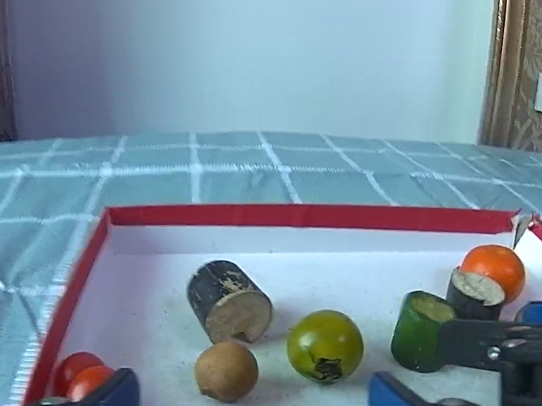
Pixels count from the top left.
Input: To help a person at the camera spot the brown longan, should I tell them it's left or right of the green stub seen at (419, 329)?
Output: left
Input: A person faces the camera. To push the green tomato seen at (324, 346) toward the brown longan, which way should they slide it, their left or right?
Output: right
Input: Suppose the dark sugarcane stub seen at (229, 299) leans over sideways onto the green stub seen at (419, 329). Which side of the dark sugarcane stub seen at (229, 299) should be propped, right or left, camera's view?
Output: right
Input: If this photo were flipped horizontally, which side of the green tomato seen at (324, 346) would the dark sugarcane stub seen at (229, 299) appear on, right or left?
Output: right
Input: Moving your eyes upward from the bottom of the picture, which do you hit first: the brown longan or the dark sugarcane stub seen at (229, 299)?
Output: the brown longan
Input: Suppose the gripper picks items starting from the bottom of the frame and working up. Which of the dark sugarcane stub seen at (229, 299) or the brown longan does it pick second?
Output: the dark sugarcane stub
